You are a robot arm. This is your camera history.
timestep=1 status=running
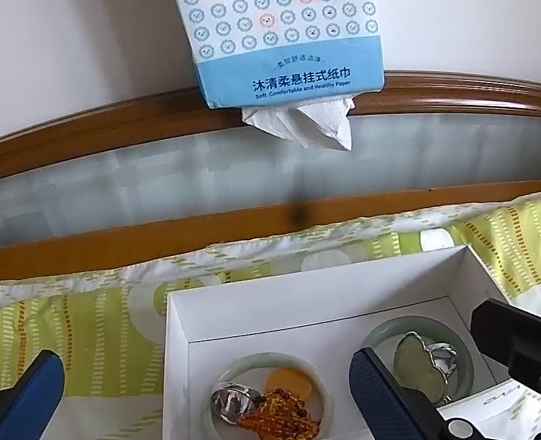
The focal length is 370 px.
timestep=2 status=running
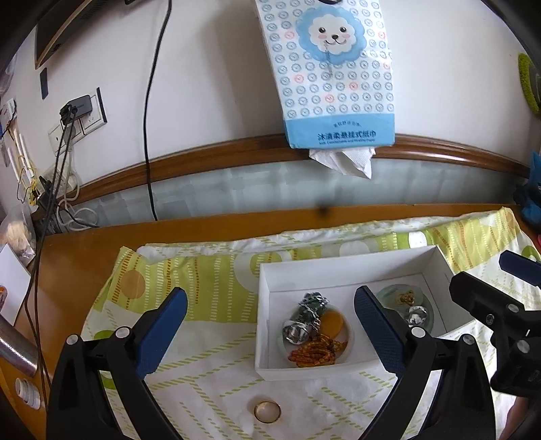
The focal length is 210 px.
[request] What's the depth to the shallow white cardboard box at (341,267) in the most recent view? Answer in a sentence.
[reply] The shallow white cardboard box at (341,267) in the most recent view appears at a camera distance of 0.184 m.
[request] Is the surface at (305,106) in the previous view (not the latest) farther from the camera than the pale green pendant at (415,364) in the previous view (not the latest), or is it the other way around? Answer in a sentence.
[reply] Of the surface at (305,106) in the previous view (not the latest) and the pale green pendant at (415,364) in the previous view (not the latest), the camera is farther from the surface at (305,106) in the previous view (not the latest).
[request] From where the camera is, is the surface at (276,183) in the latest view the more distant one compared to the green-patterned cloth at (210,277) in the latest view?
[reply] yes
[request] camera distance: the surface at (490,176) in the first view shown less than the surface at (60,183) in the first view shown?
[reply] no
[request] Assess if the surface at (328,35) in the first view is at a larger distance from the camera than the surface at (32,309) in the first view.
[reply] yes
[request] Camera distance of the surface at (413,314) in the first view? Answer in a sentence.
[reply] The picture puts the surface at (413,314) in the first view at a depth of 0.222 m.
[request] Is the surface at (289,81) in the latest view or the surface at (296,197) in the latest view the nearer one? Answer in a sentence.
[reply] Comparing how far the surface at (289,81) in the latest view and the surface at (296,197) in the latest view are from the camera, the nearer is the surface at (289,81) in the latest view.
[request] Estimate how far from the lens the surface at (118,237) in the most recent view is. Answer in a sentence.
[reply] The surface at (118,237) in the most recent view sits 0.345 m from the camera.
